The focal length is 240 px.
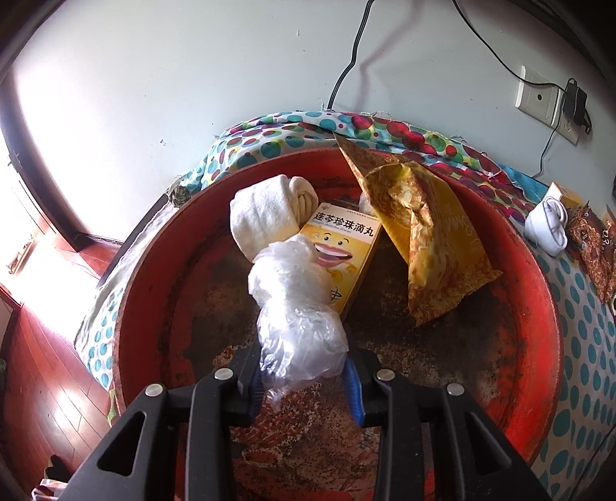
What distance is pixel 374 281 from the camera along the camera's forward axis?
0.557ft

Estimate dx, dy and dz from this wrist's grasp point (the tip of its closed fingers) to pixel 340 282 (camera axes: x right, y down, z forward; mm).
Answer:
(21, -26, 6)

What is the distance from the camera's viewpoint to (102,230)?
979 millimetres

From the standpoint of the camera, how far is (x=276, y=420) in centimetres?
11.8

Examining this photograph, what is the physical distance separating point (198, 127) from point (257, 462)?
1.812 feet

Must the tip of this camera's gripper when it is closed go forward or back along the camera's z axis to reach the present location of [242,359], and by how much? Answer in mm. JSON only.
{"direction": "back", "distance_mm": 44}

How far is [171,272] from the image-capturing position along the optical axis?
176 millimetres

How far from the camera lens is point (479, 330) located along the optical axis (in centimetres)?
13.6

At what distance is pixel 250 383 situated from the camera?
74mm

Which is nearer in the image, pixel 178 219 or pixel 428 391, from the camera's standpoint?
pixel 428 391

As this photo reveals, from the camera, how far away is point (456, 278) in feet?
0.47

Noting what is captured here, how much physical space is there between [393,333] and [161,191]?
727mm

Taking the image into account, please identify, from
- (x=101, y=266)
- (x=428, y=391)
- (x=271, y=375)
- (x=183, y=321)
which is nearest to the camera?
(x=428, y=391)

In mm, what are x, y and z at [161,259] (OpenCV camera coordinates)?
(-116, -6, 167)

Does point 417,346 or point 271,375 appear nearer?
point 271,375

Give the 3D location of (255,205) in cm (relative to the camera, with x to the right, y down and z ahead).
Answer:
(-3.5, -4.5, 16.8)

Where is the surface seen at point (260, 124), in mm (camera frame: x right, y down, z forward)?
(-68, -220, 317)

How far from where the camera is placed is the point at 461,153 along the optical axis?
0.25 meters

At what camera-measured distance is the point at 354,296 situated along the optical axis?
0.15m

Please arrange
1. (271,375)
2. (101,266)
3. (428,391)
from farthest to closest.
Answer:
1. (101,266)
2. (271,375)
3. (428,391)

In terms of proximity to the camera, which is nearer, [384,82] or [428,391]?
[428,391]

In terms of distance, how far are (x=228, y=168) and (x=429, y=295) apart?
24.2cm

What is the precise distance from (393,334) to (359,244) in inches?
2.52

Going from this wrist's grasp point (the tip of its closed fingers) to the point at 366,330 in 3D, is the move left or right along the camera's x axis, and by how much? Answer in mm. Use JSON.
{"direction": "right", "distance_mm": 41}

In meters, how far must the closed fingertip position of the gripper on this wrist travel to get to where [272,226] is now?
0.08

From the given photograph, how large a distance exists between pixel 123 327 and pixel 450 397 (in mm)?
178

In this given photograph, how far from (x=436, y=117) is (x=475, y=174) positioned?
0.386 ft
